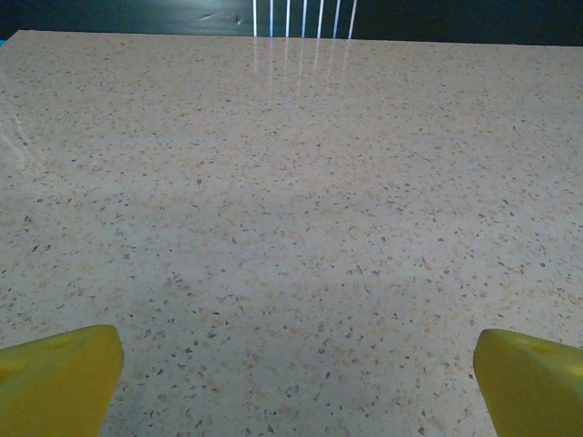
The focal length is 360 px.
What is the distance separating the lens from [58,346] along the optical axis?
76 mm

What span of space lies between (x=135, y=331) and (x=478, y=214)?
0.218 m

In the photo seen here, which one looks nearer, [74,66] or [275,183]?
[275,183]

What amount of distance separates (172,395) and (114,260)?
3.28 inches

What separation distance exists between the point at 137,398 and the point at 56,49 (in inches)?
14.53

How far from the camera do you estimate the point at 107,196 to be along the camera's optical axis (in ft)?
0.747

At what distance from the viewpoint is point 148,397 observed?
0.151 meters

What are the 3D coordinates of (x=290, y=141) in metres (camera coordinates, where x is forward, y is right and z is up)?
(0.276, -0.001, 0.059)

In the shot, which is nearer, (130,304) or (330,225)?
(130,304)

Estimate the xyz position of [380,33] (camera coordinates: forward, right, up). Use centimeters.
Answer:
(41.3, 10.4, 21.7)

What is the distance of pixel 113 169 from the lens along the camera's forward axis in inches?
9.65

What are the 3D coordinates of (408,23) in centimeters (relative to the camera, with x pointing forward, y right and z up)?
(40.7, 13.6, 22.6)

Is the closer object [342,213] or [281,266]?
[281,266]

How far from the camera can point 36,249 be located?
0.198 m

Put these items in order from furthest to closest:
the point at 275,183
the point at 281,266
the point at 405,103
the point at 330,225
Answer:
the point at 405,103 → the point at 275,183 → the point at 330,225 → the point at 281,266

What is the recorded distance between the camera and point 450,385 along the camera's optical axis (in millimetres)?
161

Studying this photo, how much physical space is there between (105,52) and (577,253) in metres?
0.441

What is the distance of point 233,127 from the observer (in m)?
0.284

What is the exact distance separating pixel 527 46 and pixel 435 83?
178 millimetres

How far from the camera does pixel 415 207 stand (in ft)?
0.775

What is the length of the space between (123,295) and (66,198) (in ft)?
0.290

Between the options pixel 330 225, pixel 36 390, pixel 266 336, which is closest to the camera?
pixel 36 390

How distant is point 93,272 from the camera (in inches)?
7.48
